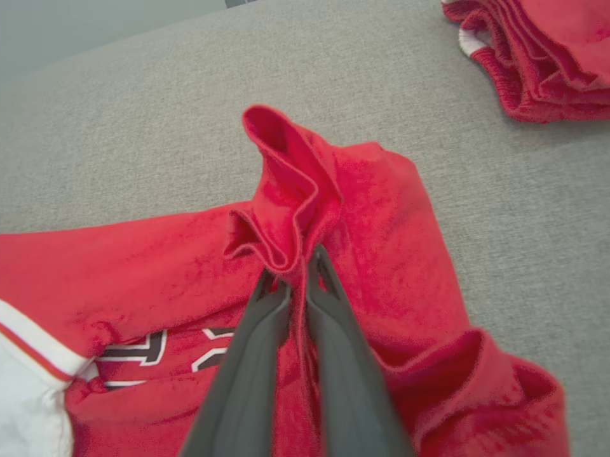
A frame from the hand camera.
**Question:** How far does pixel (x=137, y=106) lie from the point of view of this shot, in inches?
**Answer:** 9.9

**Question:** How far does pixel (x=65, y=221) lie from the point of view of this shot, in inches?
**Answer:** 8.0

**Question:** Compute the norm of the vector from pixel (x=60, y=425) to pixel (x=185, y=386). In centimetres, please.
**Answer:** 6.1

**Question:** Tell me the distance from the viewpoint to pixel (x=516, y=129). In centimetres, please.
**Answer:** 18.7

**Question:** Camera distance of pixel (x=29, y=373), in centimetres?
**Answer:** 13.8

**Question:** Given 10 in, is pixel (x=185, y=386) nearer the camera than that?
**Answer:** yes

